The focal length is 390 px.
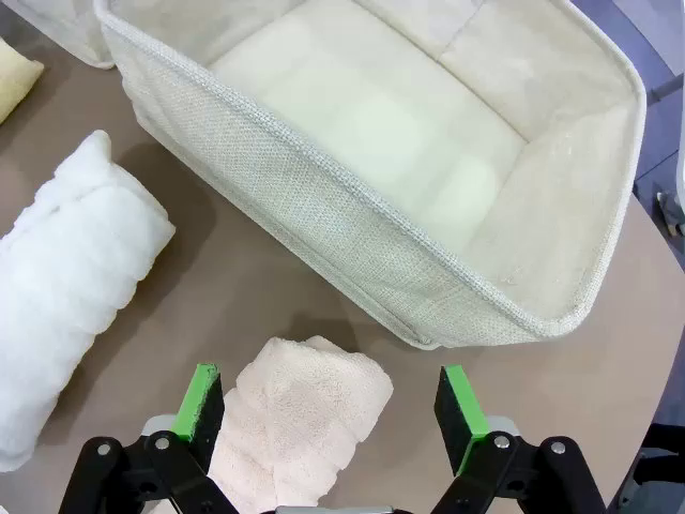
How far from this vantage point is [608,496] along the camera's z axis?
280mm

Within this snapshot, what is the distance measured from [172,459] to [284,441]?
0.347 feet

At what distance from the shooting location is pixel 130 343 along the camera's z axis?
0.219 meters

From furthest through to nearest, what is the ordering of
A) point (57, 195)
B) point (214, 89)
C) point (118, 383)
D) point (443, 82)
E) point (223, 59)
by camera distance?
point (443, 82), point (223, 59), point (118, 383), point (57, 195), point (214, 89)

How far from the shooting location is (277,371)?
0.187m

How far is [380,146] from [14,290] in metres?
0.245

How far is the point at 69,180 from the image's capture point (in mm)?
156

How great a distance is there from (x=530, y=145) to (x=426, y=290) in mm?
207

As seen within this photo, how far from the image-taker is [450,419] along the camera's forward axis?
12.1 cm

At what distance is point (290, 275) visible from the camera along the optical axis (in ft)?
0.803

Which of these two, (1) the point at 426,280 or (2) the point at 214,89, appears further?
(1) the point at 426,280

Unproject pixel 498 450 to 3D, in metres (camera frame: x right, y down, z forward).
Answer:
(0.042, 0.050, 0.091)

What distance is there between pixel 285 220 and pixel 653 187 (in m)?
1.883

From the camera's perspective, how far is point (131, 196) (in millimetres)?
171

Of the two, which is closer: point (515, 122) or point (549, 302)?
point (549, 302)

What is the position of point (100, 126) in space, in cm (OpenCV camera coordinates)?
(-17.6, -9.9, 23.0)

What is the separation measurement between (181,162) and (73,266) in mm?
109

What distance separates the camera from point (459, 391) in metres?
0.122

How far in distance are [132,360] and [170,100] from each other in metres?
0.160

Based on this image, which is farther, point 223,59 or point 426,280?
point 223,59

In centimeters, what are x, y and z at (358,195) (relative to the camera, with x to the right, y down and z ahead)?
(0.5, -2.4, 13.5)

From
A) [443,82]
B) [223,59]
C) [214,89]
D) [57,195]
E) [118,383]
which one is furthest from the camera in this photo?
[443,82]

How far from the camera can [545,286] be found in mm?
171
